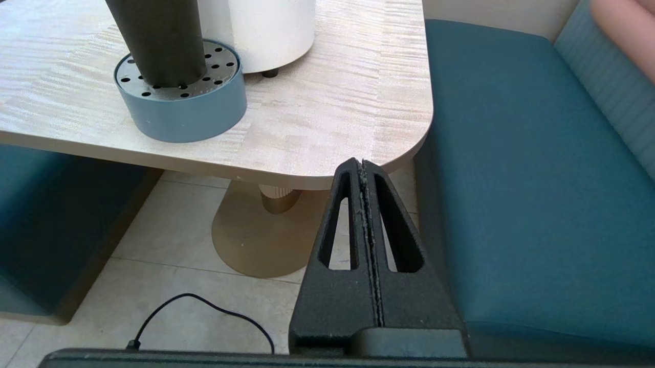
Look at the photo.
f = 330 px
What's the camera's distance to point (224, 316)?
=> approx. 91.7 centimetres
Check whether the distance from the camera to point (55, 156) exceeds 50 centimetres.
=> yes
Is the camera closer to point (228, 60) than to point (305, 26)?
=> yes
